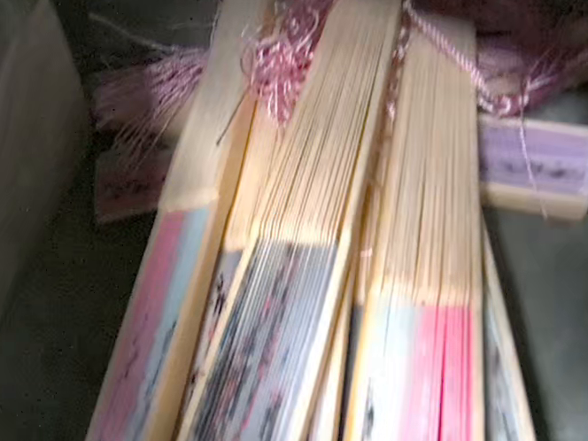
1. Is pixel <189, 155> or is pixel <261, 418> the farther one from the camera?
pixel <189, 155>
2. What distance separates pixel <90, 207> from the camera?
0.241 meters
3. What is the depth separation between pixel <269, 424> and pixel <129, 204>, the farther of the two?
0.073 meters
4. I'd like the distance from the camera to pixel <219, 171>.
0.215 meters
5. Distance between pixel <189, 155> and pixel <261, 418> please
0.099 meters
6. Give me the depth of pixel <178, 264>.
0.198 meters
